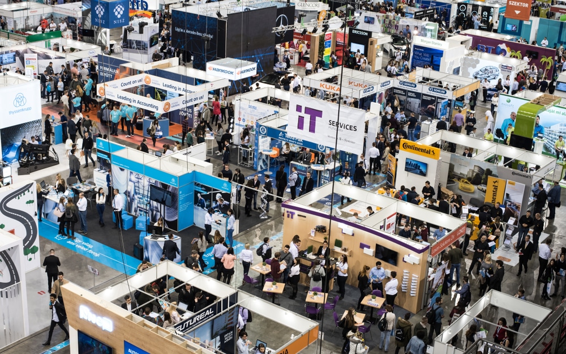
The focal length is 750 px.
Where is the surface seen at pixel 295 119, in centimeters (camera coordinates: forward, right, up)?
(1727, 28, 134)

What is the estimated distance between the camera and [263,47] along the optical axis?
99.9 ft

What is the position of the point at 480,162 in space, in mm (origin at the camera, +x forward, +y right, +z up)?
(19219, 5084, 379)

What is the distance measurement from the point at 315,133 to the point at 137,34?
16529 mm

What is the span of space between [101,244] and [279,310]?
21.0 ft

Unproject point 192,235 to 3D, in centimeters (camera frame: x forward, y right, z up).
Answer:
(1756, -214, -139)

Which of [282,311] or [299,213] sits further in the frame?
[299,213]

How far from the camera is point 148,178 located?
58.3 feet

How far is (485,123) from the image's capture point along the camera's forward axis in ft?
86.8

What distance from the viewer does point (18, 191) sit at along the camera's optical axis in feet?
47.8

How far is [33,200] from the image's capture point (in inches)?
586

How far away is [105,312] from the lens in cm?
1132

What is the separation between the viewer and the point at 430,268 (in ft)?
47.7

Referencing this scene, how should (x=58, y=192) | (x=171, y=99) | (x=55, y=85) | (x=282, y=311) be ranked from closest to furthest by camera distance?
1. (x=282, y=311)
2. (x=58, y=192)
3. (x=171, y=99)
4. (x=55, y=85)

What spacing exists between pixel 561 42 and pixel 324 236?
23697mm

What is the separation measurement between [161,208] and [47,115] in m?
6.54

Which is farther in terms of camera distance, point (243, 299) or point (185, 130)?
point (185, 130)

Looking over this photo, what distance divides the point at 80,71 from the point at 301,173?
11.0m

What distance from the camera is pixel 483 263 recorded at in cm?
1505

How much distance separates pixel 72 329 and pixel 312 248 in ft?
18.5

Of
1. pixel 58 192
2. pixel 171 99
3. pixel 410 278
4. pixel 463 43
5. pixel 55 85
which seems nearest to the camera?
pixel 410 278

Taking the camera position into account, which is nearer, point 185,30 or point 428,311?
point 428,311

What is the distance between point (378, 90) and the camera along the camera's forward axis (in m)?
24.8
